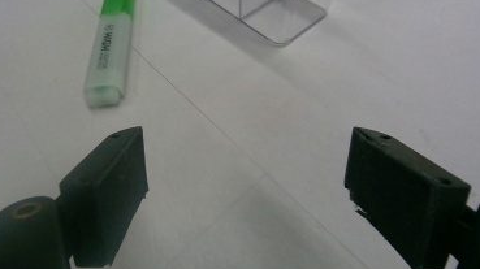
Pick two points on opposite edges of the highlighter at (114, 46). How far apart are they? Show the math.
Actual size ≈ 2.5 cm
Endpoints: (94, 43), (130, 49)
Size in the image = √((130 - 94)² + (49 - 43)²) = 36 px
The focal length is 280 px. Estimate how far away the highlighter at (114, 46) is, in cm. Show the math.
Distance = focal length · actual size / size in the image = 280 · 2.5 / 36 = 19.4 cm
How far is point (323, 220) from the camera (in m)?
0.145
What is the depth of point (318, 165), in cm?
16.0
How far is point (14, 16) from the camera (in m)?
0.247
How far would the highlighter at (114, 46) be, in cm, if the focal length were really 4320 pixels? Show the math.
Distance = focal length · actual size / size in the image = 4320 · 2.5 / 36 = 300.0 cm
